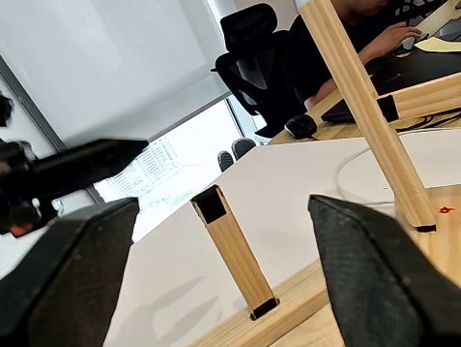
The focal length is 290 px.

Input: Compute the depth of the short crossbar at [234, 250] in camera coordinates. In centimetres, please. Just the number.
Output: 24.0
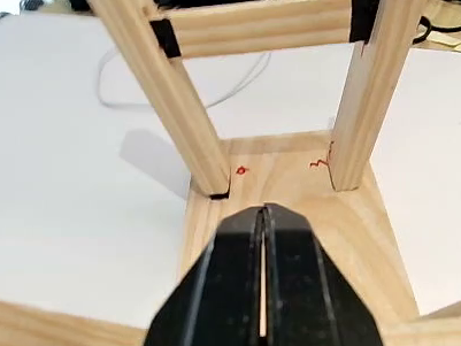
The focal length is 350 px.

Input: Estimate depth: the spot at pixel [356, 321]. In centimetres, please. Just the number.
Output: 5.9
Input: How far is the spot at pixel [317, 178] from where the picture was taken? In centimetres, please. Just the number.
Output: 25.7
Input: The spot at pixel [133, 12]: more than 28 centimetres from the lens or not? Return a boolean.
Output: false
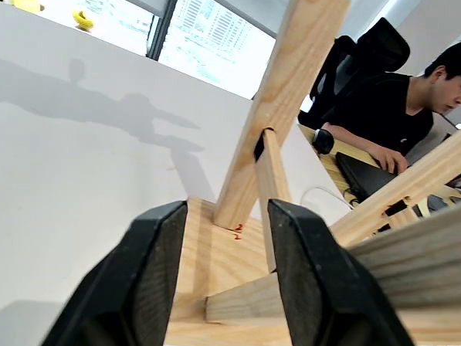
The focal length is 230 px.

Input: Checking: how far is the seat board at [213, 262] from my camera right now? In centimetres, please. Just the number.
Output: 22.4
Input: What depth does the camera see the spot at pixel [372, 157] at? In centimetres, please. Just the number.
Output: 89.1
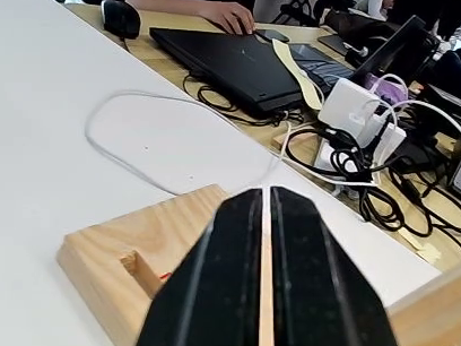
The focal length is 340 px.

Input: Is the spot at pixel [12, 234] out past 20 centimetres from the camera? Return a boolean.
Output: true
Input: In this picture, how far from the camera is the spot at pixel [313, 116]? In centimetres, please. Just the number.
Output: 63.6
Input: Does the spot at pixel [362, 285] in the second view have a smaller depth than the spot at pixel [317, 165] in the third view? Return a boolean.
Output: true
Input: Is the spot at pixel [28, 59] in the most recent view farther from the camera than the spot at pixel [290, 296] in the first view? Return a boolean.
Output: true
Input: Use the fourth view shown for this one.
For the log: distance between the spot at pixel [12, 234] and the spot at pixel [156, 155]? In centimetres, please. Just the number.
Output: 15.2
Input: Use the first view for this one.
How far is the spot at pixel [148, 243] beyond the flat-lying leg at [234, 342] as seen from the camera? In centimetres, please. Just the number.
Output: 28.9
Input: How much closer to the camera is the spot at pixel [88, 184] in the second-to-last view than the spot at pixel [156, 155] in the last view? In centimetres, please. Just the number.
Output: 12.1
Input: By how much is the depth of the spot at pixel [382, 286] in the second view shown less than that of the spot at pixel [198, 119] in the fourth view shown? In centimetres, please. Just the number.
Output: 25.5
